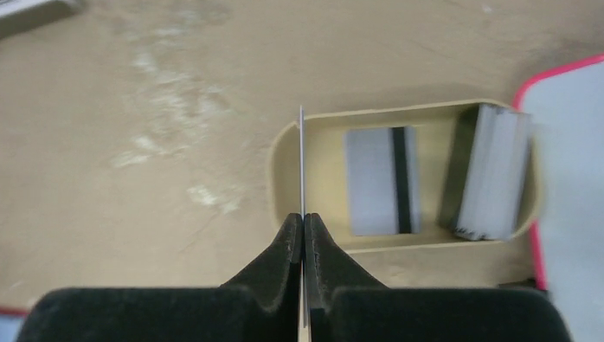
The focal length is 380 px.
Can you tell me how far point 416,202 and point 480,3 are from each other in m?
0.174

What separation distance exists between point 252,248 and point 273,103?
0.406 ft

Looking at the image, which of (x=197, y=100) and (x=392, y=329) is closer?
(x=392, y=329)

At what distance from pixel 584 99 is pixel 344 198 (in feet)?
0.602

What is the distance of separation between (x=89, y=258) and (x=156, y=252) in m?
0.062

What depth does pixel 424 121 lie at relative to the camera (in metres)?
0.302

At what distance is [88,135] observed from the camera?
33.7 centimetres

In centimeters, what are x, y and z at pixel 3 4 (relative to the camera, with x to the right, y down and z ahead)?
(-25.6, -14.3, 32.8)

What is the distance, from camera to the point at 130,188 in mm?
329

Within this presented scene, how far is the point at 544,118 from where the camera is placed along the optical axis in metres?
0.272

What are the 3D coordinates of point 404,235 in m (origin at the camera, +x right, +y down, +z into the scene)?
(0.082, 0.052, 0.296)

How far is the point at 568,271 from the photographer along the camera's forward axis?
255 millimetres

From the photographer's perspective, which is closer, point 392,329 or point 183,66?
point 392,329

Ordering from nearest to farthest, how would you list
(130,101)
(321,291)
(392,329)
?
(392,329) → (321,291) → (130,101)

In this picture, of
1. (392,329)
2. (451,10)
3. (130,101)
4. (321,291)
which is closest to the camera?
(392,329)

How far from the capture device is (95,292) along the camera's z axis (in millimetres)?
34

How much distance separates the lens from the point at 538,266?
268 mm

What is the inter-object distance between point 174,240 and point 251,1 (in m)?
0.217

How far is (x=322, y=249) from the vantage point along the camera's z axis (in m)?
0.102

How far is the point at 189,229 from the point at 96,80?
0.523 ft

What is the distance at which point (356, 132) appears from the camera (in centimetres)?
31.0

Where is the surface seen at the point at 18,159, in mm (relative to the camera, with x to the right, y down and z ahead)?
(-257, -10, 342)
